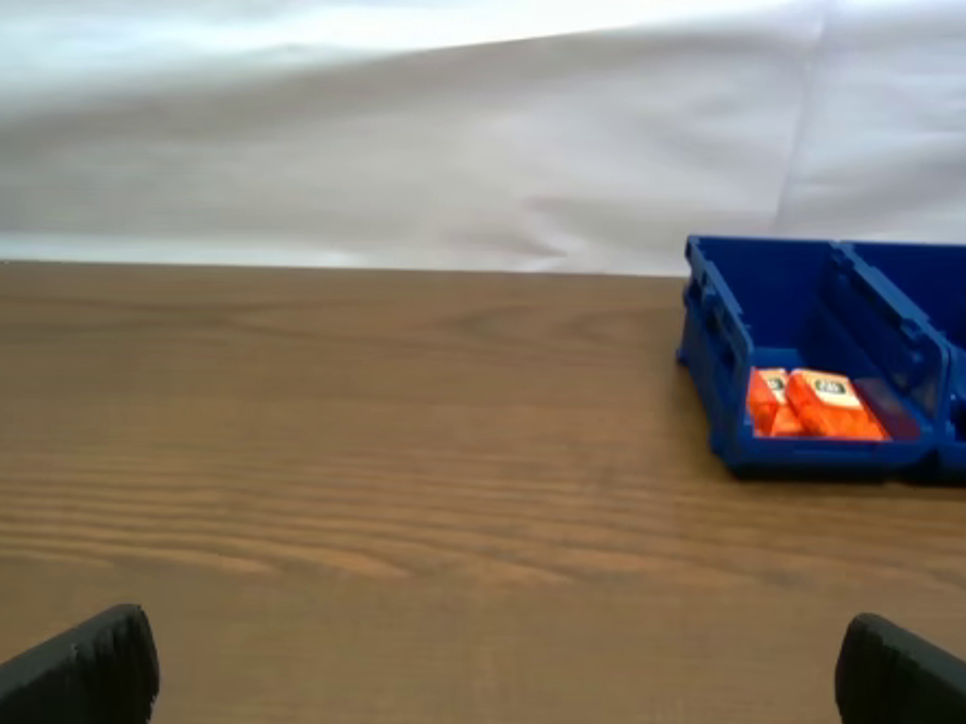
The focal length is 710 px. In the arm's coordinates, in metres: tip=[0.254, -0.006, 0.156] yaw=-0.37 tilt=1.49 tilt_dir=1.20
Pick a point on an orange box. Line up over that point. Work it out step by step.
Orange box: pixel (825, 400)
Spot straight below the gripper: below the picture
Gap right in the picture ≈ 0.172 m
Gap up in the picture ≈ 0.270 m
Picture right, in the arm's axes = (cos(yaw), sin(yaw)) = (cos(-0.37), sin(-0.37)) = (0.932, -0.362)
Picture up, in the arm's axes = (-sin(yaw), cos(yaw)) = (0.362, 0.932)
Move = gap right × picture right + gap up × picture up = 0.172 × (0.932, -0.362) + 0.270 × (0.362, 0.932) = (0.258, 0.189) m
Goal = tip + move = (0.254, -0.006) + (0.258, 0.189) = (0.512, 0.183) m
Distance to move = √(0.258² + 0.189²) = 0.320 m
Lined up before moving (within 0.02 m)? 0.320 ≥ 0.02, so no
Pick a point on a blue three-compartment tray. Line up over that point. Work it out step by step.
Blue three-compartment tray: pixel (868, 312)
Spot straight below the gripper: below the picture
Gap right in the picture ≈ 0.205 m
Gap up in the picture ≈ 0.318 m
Picture right, in the arm's axes = (cos(yaw), sin(yaw)) = (cos(-0.37), sin(-0.37)) = (0.932, -0.362)
Picture up, in the arm's axes = (-sin(yaw), cos(yaw)) = (0.362, 0.932)
Move = gap right × picture right + gap up × picture up = 0.205 × (0.932, -0.362) + 0.318 × (0.362, 0.932) = (0.306, 0.222) m
Goal = tip + move = (0.254, -0.006) + (0.306, 0.222) = (0.560, 0.216) m
Distance to move = √(0.306² + 0.222²) = 0.378 m
Lined up before moving (within 0.02 m)? 0.378 ≥ 0.02, so no
